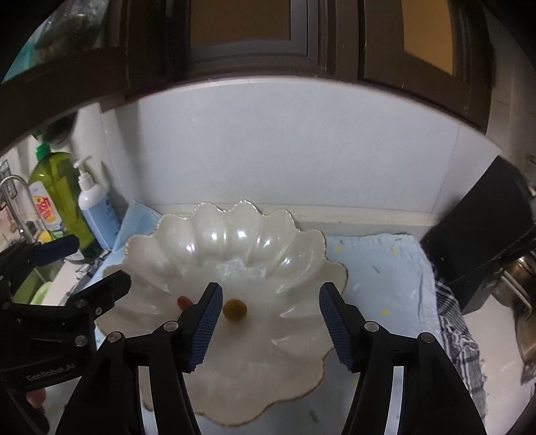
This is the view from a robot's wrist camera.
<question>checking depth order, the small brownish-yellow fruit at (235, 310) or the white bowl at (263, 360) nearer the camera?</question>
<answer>the white bowl</answer>
